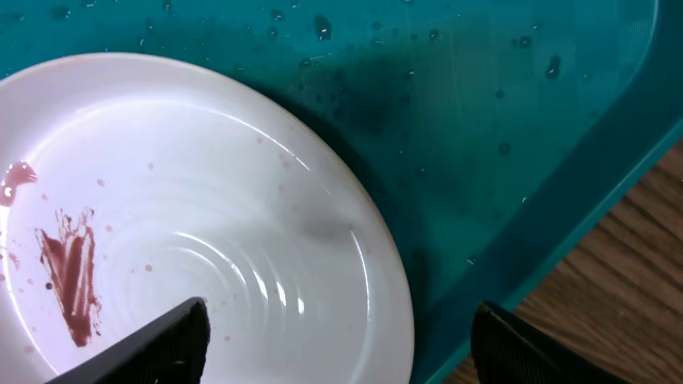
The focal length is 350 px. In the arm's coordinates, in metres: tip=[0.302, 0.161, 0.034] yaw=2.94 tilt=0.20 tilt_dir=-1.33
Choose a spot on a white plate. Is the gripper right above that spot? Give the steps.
White plate: pixel (236, 222)
Spot straight below the gripper: (345, 267)
Offset right in the image ≈ -0.039 m
Offset up in the image ≈ 0.016 m
Image right, in the arm's axes = (cos(yaw), sin(yaw)) = (cos(2.94), sin(2.94)) = (-0.980, 0.200)
Image up, in the arm's axes = (-sin(yaw), cos(yaw)) = (-0.200, -0.980)
Move = offset right · image right + offset up · image up = -0.039 · (-0.980, 0.200) + 0.016 · (-0.200, -0.980) = (0.035, -0.023) m
Target = tip + move = (0.302, 0.161) + (0.035, -0.023) = (0.337, 0.138) m
Length of the move = √(0.035² + (-0.023)²) = 0.042 m
Lined up (within 0.02 m)? 0.042 ≥ 0.02, so no
